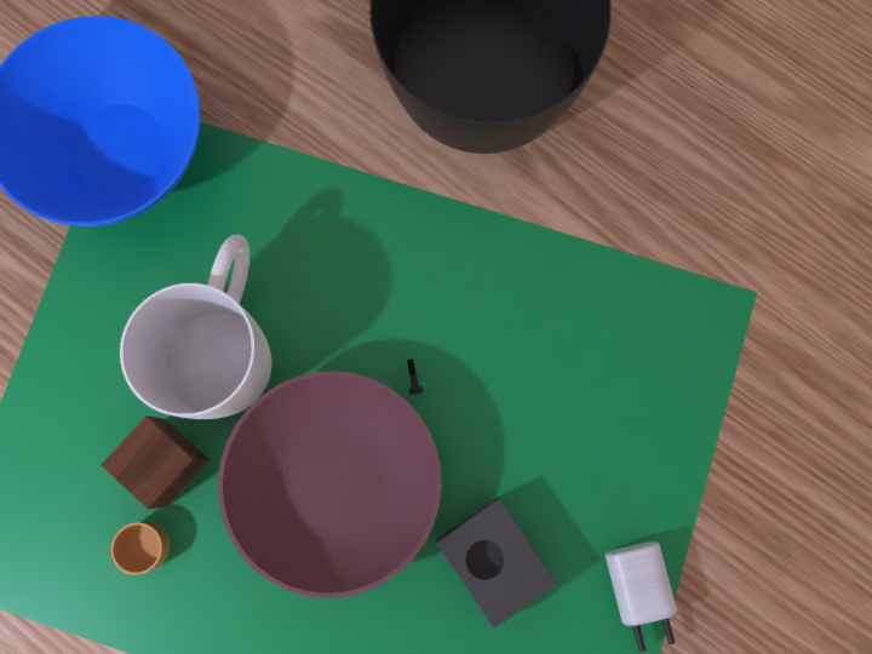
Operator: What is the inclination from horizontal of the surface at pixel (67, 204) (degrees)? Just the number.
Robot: 52
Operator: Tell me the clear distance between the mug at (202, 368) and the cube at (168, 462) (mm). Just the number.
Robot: 12
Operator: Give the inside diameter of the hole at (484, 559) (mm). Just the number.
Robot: 24
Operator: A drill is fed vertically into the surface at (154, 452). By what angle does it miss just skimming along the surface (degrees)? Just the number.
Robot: 90
